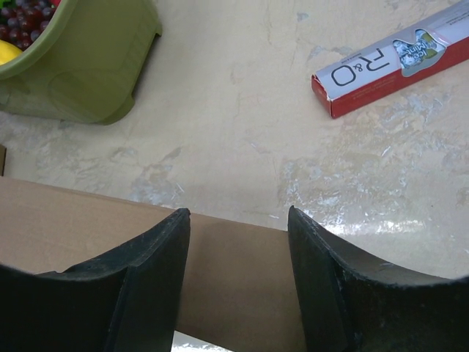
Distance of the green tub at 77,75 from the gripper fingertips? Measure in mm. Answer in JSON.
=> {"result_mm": 326}
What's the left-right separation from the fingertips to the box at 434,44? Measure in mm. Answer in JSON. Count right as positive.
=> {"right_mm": 213}
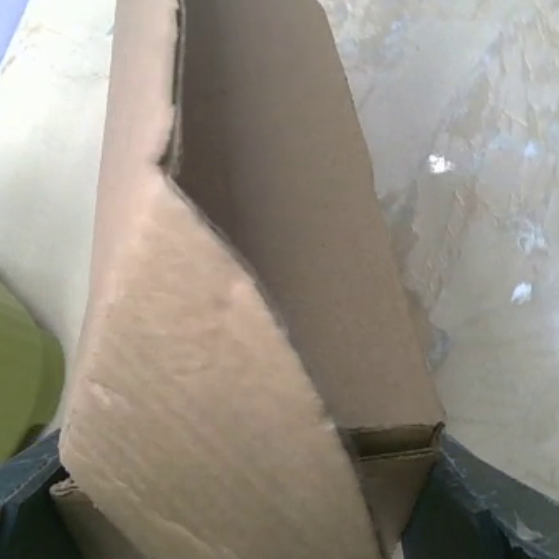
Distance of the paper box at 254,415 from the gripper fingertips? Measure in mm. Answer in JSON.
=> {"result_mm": 66}
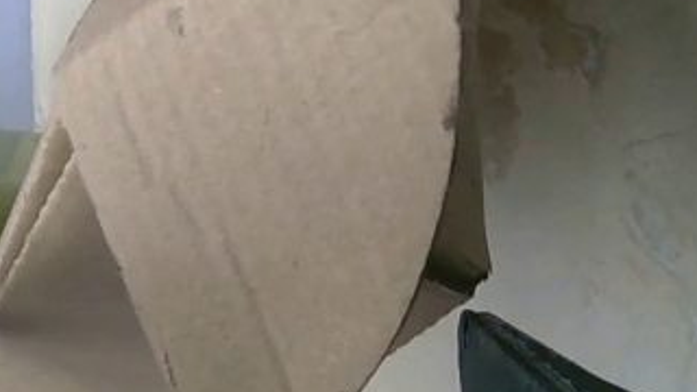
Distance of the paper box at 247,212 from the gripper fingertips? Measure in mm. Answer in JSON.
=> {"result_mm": 55}
